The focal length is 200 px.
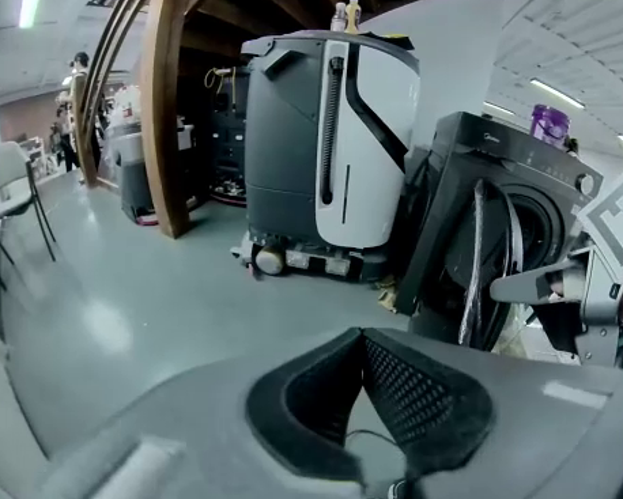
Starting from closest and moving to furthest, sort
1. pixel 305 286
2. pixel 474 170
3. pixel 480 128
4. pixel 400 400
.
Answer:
1. pixel 400 400
2. pixel 480 128
3. pixel 474 170
4. pixel 305 286

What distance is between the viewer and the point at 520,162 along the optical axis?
35.9cm

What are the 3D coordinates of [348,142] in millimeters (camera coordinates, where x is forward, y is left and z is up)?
(640, -118, 370)

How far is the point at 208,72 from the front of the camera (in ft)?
3.625

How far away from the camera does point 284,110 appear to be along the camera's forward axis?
632 mm

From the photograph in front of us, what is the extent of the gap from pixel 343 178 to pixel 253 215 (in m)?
0.426

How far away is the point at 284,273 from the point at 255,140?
0.640 meters

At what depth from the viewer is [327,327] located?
843mm

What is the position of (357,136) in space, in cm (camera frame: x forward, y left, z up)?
(62.6, -14.4, 38.7)

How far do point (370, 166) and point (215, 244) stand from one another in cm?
100.3

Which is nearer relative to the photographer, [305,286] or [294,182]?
[294,182]

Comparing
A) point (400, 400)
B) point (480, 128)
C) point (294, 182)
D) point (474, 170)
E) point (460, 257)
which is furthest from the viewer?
point (294, 182)

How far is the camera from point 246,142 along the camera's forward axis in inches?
29.56

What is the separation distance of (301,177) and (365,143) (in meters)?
0.265

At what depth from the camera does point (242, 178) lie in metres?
1.549

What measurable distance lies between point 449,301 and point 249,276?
3.035ft

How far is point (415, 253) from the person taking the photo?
2.231ft

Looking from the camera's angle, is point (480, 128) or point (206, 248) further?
point (206, 248)

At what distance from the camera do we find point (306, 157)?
0.697 metres

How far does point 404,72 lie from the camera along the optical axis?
499 mm

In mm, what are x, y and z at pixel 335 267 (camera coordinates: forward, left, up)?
(984, -112, -86)

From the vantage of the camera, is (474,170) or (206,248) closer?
(474,170)

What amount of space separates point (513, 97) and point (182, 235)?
5869mm
